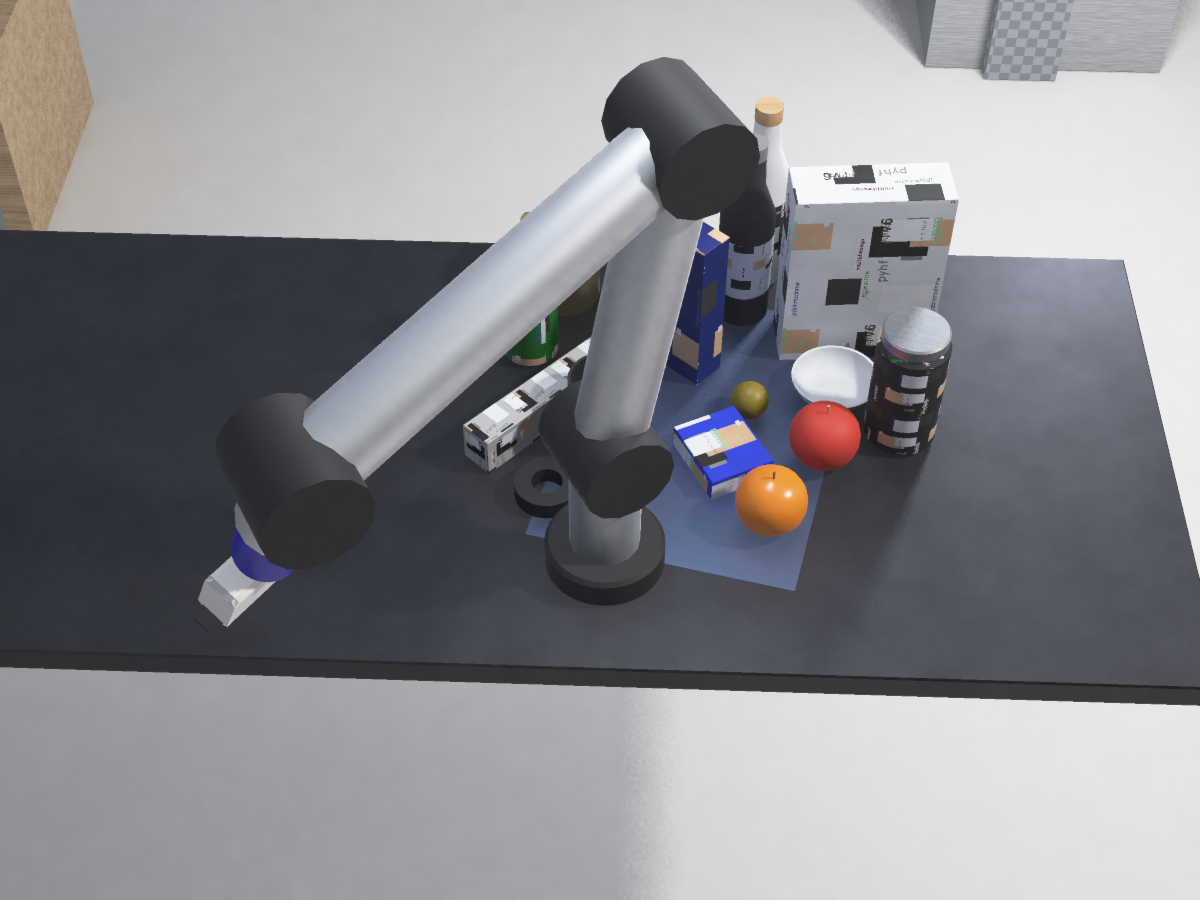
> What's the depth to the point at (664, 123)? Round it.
The estimated depth of the point at (664, 123) from the camera is 1.4 m.
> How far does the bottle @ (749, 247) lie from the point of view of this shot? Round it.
The camera is separated from the bottle @ (749, 247) by 1.9 m.
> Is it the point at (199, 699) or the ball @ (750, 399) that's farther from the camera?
Of the pair the point at (199, 699) and the ball @ (750, 399), the one farther out is the point at (199, 699).
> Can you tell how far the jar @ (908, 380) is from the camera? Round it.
From where the picture was taken, the jar @ (908, 380) is about 1.8 m away.
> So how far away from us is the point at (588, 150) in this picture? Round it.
The range from the camera to the point at (588, 150) is 3.5 m.
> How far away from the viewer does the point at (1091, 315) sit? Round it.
Measured from the camera, the point at (1091, 315) is 2.0 m away.
